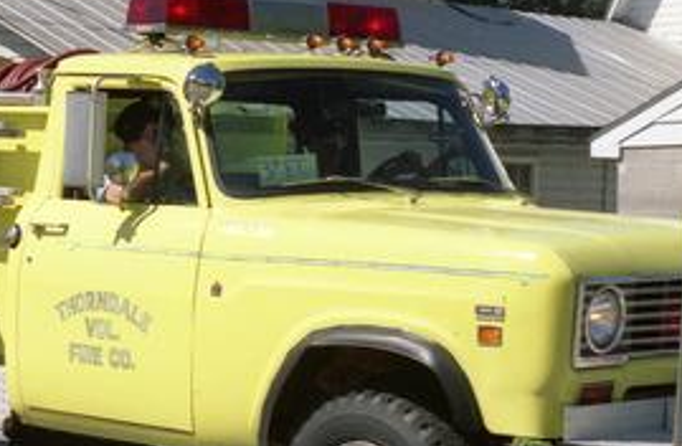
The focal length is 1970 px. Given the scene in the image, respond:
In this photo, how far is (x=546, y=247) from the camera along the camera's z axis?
7124 mm

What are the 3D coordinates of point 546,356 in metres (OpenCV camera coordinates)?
(0.73, 0.47, 7.05)

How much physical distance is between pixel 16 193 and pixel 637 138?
9562 millimetres

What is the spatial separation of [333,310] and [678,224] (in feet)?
4.94

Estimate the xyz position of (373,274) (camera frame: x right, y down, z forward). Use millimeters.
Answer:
(125, 198, 7513)

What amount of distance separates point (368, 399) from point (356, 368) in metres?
0.39

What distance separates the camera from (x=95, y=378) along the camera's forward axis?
8474 millimetres

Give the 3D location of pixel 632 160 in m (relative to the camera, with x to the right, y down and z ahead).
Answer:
(2.59, -0.55, 17.77)

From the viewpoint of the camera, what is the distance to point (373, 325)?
7.49 metres

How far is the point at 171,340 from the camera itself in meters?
8.17

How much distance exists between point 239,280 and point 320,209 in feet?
1.53

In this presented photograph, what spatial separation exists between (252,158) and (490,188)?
1.20 meters

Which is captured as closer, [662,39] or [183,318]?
[183,318]

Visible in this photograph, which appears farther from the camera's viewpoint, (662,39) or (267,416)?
(662,39)

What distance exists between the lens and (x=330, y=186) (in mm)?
8425

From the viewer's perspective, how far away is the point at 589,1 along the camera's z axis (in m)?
50.2

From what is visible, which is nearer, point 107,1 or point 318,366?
point 318,366

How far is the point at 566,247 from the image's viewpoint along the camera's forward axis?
7.15 m

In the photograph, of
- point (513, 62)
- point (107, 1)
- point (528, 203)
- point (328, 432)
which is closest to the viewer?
point (328, 432)

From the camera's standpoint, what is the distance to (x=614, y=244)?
7344 millimetres

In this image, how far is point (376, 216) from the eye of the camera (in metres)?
7.91

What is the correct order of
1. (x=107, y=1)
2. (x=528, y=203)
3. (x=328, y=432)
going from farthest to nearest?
(x=107, y=1) > (x=528, y=203) > (x=328, y=432)

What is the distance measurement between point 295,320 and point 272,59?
4.76 ft
